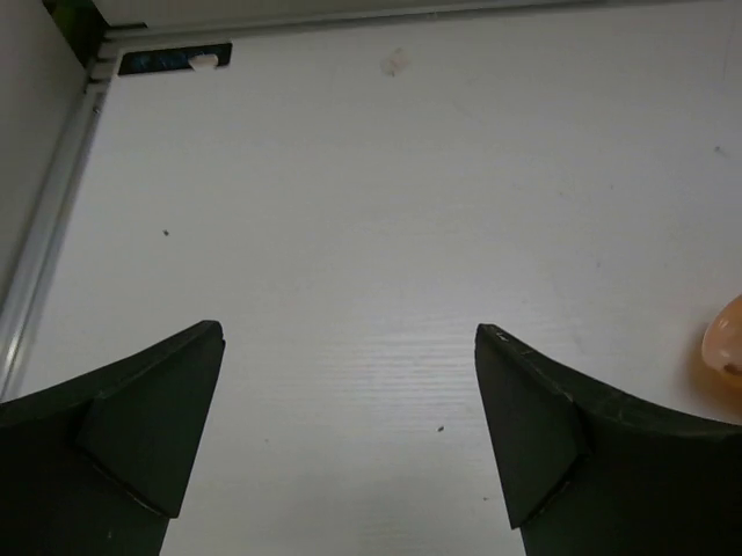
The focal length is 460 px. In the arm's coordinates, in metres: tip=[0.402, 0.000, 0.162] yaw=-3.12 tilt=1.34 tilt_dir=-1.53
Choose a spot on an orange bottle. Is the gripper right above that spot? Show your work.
Orange bottle: pixel (729, 341)
Spot straight below the gripper: (369, 416)
Gap right in the picture: about 0.209 m
Gap up in the picture: about 0.034 m
Picture right, in the arm's axes = (cos(yaw), sin(yaw)) = (cos(-3.12), sin(-3.12)) = (-1.000, -0.022)
Picture up, in the arm's axes = (-sin(yaw), cos(yaw)) = (0.022, -1.000)
Move = gap right * picture right + gap up * picture up = 0.209 * (-1.000, -0.022) + 0.034 * (0.022, -1.000) = (-0.208, -0.039) m
New position = tip + move = (0.402, 0.000) + (-0.208, -0.039) = (0.194, -0.039) m
Length of the move = sqrt((-0.208)^2 + (-0.039)^2) = 0.212 m
Lined up (within 0.02 m)? 0.212 >= 0.02, so no
